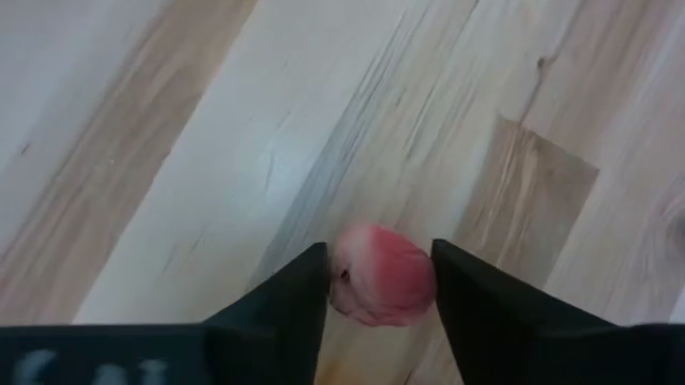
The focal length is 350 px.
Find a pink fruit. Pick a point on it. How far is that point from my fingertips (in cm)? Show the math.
Where the fingertips would meet: pixel (378, 256), depth ≈ 11.0 cm
Pink fruit: pixel (382, 274), depth ≈ 9.7 cm
Forward = object depth - fingertip depth = 9.7 - 11.0 = -1.3 cm
Right of the fingertips ≈ 0.0 cm
Down from the fingertips ≈ 0.3 cm
Straight-line distance = √(forward² + right² + down²) = √((-1.3)² + 0.0² + 0.3²) = 1.3 cm
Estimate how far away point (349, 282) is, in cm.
10.0
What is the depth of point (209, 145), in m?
0.117
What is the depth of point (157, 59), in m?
0.118
